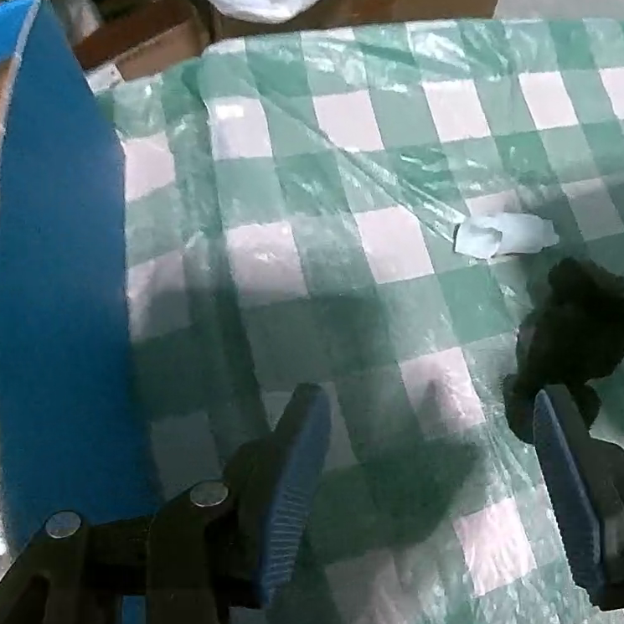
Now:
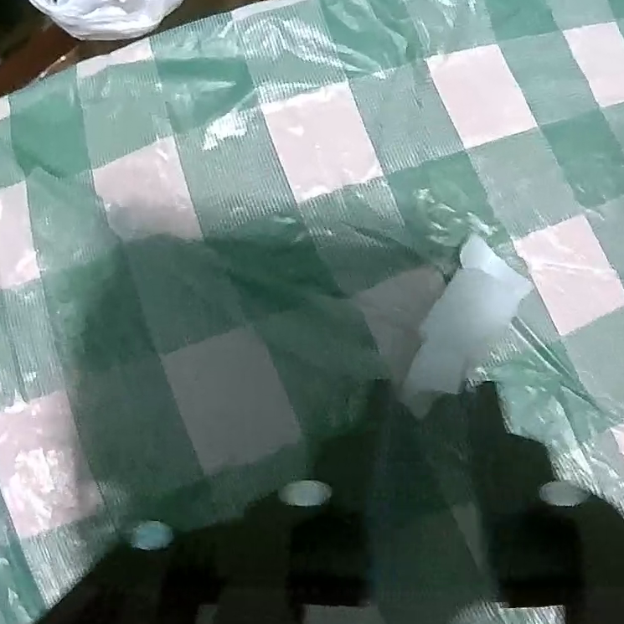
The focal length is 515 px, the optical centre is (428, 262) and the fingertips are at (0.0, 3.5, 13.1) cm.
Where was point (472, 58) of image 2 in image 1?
[544, 77]
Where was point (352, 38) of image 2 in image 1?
[476, 54]
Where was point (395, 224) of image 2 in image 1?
[496, 164]
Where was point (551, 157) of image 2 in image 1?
[585, 142]
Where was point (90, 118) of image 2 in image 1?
[310, 66]
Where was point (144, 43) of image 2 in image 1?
[349, 30]
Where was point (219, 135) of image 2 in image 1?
[397, 94]
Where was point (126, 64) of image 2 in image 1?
[337, 39]
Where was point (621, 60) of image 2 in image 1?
out of view
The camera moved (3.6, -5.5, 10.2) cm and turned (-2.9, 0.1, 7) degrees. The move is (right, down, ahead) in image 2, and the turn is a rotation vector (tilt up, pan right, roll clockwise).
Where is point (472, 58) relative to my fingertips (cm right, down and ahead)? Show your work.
Same point in image 1: (544, 77)
Lens distortion: too large to triangulate
Depth ≈ 17.1 cm
Right of the camera ≈ 1.6 cm
Down from the camera ≈ -7.2 cm
Offset = (right, down, depth) - fingertips = (1.6, -7.2, 17.1) - (0.0, 3.5, 13.1) = (1.6, -10.7, 4.0) cm
Between the fingers? no
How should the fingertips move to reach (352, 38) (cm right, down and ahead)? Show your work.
Same point in image 1: (476, 54)
Lens distortion: too large to triangulate
Depth ≈ 16.1 cm
Right of the camera ≈ -2.6 cm
Down from the camera ≈ -7.6 cm
Offset = (right, down, depth) - fingertips = (-2.6, -7.6, 16.1) - (0.0, 3.5, 13.1) = (-2.6, -11.1, 3.0) cm
Between the fingers? no
